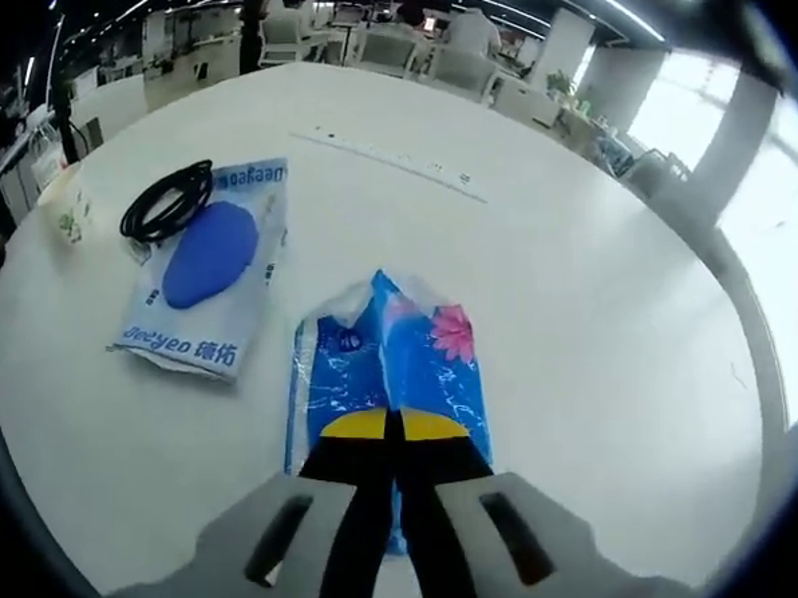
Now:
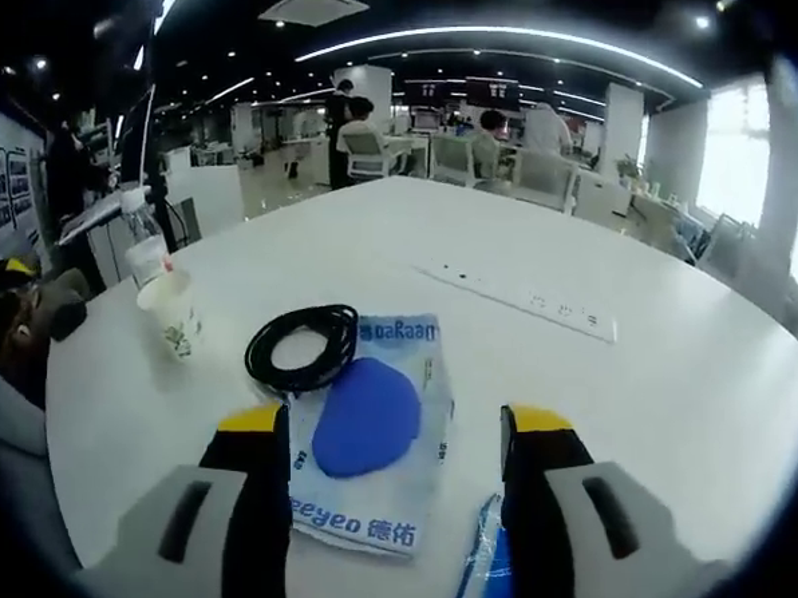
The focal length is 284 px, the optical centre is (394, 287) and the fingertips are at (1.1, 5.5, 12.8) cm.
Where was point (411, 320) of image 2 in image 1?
[262, 164]
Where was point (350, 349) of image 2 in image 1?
[206, 197]
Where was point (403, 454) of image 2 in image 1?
[236, 280]
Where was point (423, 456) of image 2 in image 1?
[253, 279]
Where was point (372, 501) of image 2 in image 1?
[204, 325]
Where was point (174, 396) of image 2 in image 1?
[69, 276]
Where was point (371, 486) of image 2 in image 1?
[205, 312]
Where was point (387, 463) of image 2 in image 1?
[221, 290]
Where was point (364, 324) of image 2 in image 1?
[222, 175]
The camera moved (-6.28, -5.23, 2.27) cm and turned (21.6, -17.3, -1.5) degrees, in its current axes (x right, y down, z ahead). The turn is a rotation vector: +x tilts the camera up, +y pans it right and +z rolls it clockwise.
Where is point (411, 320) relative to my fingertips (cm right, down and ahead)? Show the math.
In image 1: (262, 164)
Lens distortion: too large to triangulate
Estimated depth ≈ 27.0 cm
Right of the camera = (x - centre x) · depth / focal length = (411 - 394) · 27.0 / 284 = 1.6 cm
Down from the camera = (y - centre y) · depth / focal length = (320 - 287) · 27.0 / 284 = 3.1 cm
Offset = (right, down, depth) - fingertips = (1.6, 3.1, 27.0) - (1.1, 5.5, 12.8) = (0.5, -2.4, 14.2) cm
Between the fingers? no
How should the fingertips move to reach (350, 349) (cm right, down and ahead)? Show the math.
In image 1: (206, 197)
Lens distortion: too large to triangulate
Estimated depth ≈ 25.0 cm
Right of the camera ≈ -4.0 cm
Down from the camera ≈ 5.6 cm
Offset = (right, down, depth) - fingertips = (-4.0, 5.6, 25.0) - (1.1, 5.5, 12.8) = (-5.1, 0.1, 12.2) cm
Between the fingers? no
